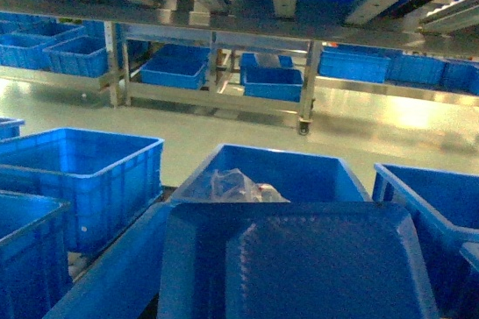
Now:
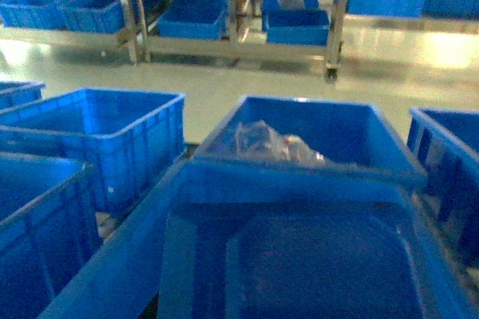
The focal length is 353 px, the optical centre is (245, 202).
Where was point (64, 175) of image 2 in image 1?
[40, 212]
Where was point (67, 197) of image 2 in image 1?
[41, 234]
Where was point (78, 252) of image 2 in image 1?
[46, 292]
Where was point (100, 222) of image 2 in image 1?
[71, 261]
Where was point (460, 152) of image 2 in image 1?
[418, 205]
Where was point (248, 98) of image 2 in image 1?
[225, 146]
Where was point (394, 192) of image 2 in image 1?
hidden
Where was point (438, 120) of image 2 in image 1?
[398, 175]
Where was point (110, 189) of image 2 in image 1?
[84, 229]
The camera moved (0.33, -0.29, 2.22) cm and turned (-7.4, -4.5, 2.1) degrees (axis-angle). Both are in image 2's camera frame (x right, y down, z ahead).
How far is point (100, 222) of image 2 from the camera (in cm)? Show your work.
In image 1: (71, 261)
Lens distortion: small
With the camera's turn undone = (71, 261) rotated by (7.4, 4.5, -2.1) degrees = (108, 219)
Disparity in x = 108 - 100 = 8 px, too small to triangulate
Depth ≈ 66.2 cm
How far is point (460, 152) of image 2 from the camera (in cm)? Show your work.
In image 1: (418, 205)
Lens distortion: small
With the camera's turn undone = (418, 205) rotated by (7.4, 4.5, -2.1) degrees = (455, 151)
Disparity in x = 455 - 460 = -5 px, too small to triangulate
Depth ≈ 60.3 cm
